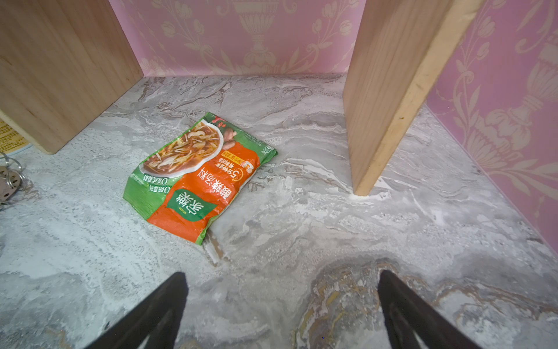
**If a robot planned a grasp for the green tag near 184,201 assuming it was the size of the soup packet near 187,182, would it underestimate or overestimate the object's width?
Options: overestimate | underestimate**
overestimate

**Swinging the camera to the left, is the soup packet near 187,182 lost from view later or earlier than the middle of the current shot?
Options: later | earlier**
later

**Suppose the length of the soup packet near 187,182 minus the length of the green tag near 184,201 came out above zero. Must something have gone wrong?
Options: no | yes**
no

